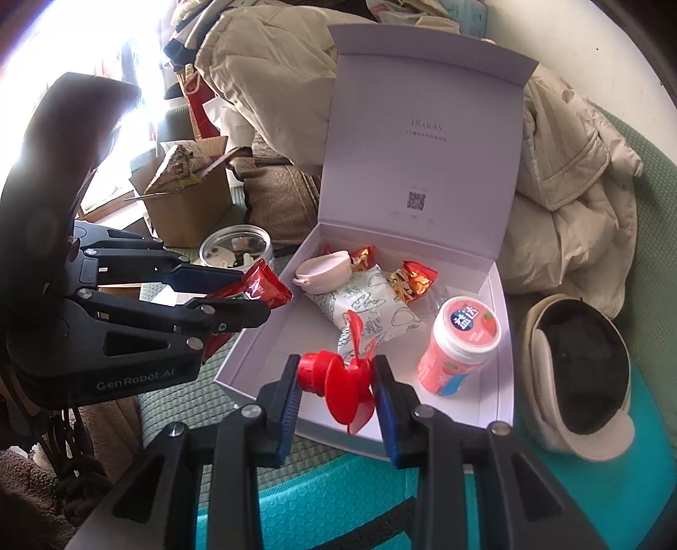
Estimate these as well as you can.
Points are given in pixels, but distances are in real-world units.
- the spot at pixel (x=365, y=457) / the spot at pixel (x=347, y=188) distance: 27.5 centimetres
- the spot at pixel (x=272, y=276) / the spot at pixel (x=487, y=144) distance: 25.8 centimetres
- the spot at pixel (x=428, y=235) / the spot at pixel (x=283, y=475) distance: 28.1 centimetres
- the spot at pixel (x=283, y=475) z distance from camera: 16.9 centimetres
